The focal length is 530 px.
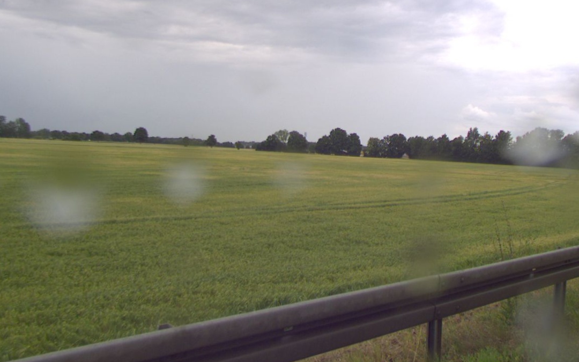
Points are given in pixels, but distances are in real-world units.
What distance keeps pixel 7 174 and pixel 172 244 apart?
31787 millimetres

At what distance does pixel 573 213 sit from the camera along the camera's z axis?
30.0m

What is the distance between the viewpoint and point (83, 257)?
13.2 m

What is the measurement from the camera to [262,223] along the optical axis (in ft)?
68.9

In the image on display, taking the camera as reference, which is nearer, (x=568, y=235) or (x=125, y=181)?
(x=568, y=235)

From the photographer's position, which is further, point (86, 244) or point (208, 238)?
point (208, 238)

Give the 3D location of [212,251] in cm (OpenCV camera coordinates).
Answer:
(-217, 190, 1520)

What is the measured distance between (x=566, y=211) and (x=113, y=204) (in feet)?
84.1

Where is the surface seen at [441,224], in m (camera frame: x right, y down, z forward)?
(6.69, 1.83, 23.09)

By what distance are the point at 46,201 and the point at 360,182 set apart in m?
31.8

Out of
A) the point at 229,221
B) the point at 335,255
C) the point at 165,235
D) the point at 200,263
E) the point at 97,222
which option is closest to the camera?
the point at 200,263

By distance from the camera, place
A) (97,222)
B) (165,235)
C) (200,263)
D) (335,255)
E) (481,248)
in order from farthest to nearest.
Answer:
(97,222)
(165,235)
(481,248)
(335,255)
(200,263)

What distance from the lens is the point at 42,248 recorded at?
14.5 m

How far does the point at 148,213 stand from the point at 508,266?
14896mm

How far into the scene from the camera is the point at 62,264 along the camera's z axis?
489 inches

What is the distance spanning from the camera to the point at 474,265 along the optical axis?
13958 mm

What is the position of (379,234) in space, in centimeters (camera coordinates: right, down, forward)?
(330, 185, 1924)

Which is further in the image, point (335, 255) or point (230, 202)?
point (230, 202)

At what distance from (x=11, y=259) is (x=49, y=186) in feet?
72.2

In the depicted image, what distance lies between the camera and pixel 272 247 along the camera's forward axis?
15.9 meters

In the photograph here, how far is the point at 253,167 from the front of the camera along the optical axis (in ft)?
245

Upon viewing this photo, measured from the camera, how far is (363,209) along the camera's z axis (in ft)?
90.9

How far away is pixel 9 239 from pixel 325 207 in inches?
610
